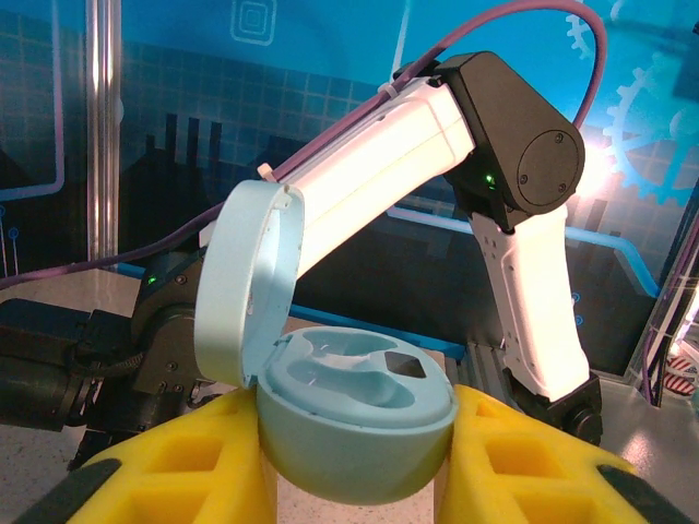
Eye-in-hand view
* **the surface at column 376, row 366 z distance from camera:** 9.1 cm
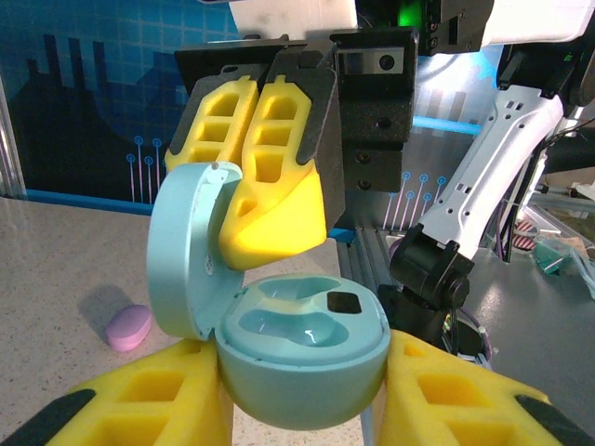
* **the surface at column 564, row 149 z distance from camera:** 82.3 cm
